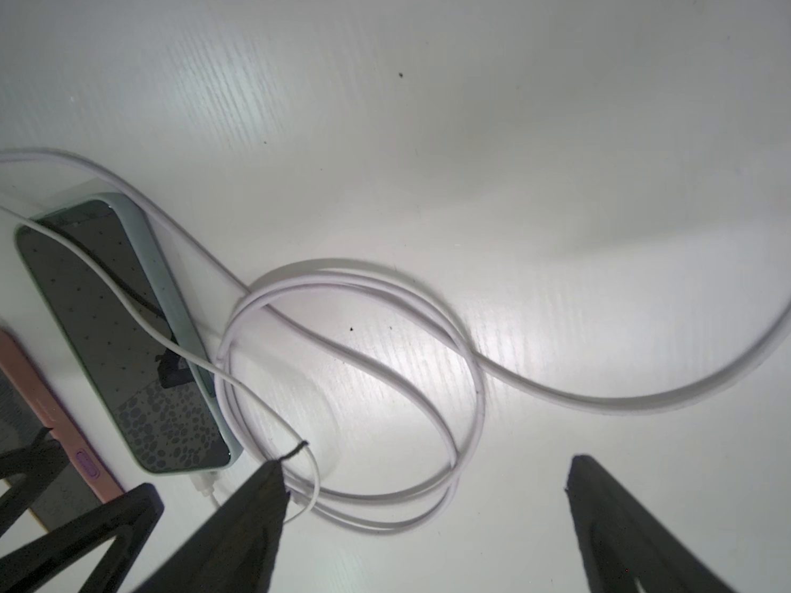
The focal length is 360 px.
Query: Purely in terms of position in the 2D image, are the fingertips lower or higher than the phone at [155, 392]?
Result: The fingertips are lower in the 2D image.
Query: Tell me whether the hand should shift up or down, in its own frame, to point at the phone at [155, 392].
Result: Move down.
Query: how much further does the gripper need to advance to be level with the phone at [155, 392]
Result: Something like 3.6 inches.
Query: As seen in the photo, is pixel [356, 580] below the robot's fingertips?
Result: Yes.
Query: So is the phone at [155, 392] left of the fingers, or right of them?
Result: Going by the photo, left.
